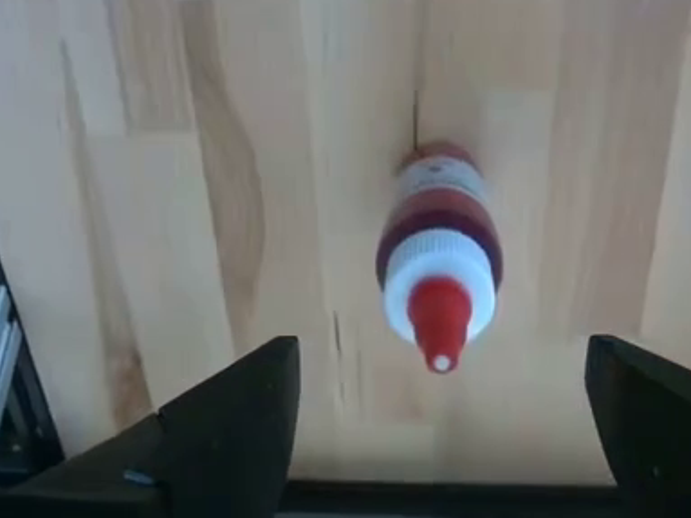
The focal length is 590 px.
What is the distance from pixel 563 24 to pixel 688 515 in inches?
6.72

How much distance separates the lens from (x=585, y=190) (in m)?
0.22

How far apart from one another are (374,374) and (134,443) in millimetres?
203

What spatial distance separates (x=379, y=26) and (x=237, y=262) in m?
0.11

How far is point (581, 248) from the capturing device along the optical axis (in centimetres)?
22.8

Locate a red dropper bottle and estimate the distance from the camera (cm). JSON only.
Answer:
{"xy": [439, 259], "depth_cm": 13.9}

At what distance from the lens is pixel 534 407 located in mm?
261

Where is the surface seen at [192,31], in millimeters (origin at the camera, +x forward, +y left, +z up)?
(219, 54, 82)

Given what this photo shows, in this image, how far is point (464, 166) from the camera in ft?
0.66

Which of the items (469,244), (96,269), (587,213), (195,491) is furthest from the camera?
(96,269)

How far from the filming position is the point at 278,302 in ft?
0.85

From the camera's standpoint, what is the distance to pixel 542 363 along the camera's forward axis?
25.1 centimetres

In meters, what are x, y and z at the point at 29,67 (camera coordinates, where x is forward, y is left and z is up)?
(0.233, 0.118, 0.072)

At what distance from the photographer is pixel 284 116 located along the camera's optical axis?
0.740ft

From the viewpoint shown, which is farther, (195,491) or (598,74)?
(598,74)

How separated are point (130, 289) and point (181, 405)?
20.1 cm

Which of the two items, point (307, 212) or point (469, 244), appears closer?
point (469, 244)

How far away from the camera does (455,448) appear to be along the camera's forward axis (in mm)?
277
